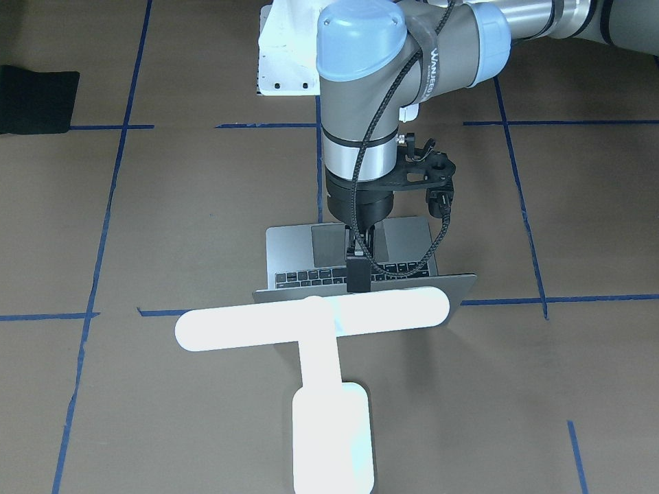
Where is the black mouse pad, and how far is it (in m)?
(25, 102), 0.982 m
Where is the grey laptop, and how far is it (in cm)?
(307, 261), 86.1 cm
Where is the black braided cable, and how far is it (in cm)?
(353, 190), 48.3 cm
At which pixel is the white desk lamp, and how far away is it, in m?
(333, 420), 0.435 m
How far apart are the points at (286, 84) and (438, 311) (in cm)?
71.7
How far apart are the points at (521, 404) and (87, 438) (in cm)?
69.2
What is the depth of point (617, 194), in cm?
96.6
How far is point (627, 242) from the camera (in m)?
0.920
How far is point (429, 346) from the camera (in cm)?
81.6
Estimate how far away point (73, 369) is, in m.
0.779
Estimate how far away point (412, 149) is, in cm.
48.7
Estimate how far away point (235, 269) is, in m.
0.853
